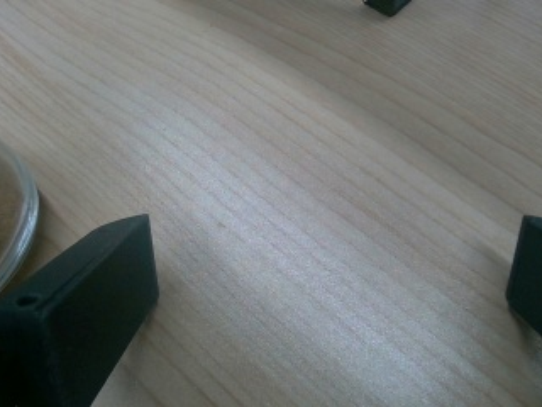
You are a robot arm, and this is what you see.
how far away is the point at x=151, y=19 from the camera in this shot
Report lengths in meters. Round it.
Looks like 0.13 m.

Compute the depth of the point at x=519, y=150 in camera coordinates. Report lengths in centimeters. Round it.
10 cm, roughly.

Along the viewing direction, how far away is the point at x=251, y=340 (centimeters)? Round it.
Looks like 8 cm.

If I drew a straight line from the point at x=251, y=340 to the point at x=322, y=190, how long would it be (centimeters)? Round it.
I get 4 cm.

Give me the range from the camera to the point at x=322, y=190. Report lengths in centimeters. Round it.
The point at x=322, y=190 sits about 10 cm away.

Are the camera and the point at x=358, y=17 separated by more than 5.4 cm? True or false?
True.

